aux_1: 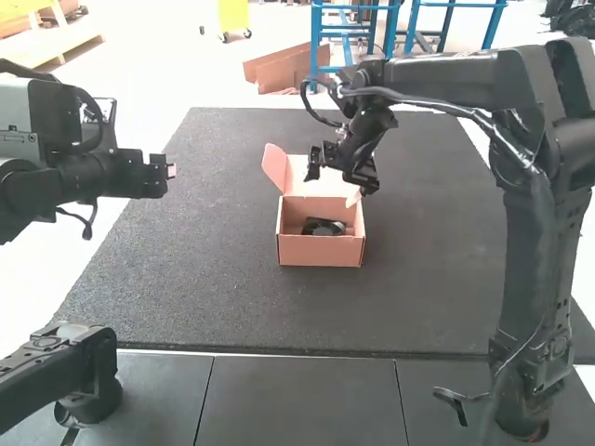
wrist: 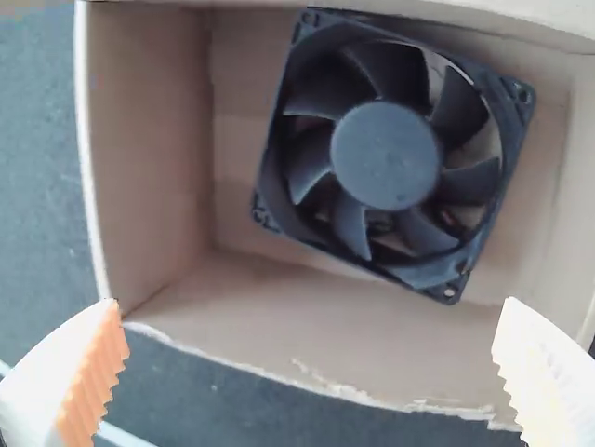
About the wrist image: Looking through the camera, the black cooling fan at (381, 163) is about 192 mm away.
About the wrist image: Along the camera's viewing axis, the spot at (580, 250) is 156 mm out.
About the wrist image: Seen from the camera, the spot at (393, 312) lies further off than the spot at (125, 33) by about 42 mm.
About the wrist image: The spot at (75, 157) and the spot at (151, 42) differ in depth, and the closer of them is the spot at (151, 42).
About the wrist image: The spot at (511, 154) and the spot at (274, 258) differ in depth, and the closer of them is the spot at (511, 154).
